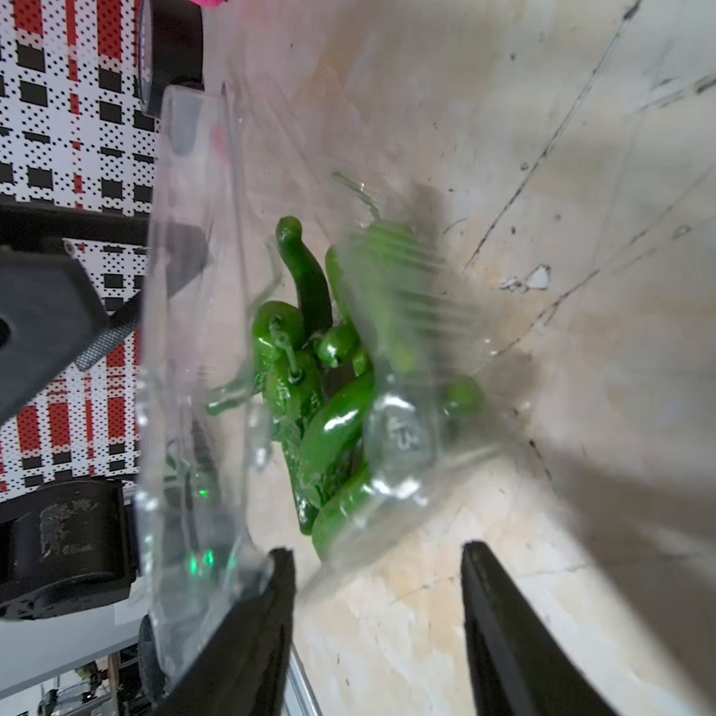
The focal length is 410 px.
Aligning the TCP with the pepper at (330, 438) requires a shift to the left.
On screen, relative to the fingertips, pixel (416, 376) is higher.
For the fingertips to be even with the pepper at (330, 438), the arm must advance 0.031 metres.
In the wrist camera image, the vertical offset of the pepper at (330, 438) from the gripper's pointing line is 0.015 metres up.
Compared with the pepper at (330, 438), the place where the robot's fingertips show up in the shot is lower.
